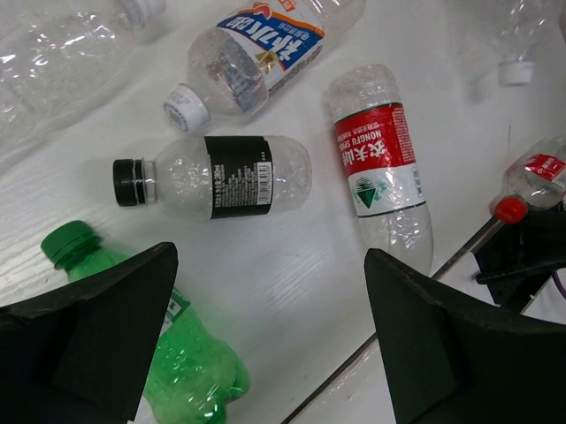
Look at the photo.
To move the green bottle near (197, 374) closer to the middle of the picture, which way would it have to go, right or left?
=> right
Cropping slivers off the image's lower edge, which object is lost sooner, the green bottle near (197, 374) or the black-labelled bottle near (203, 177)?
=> the green bottle
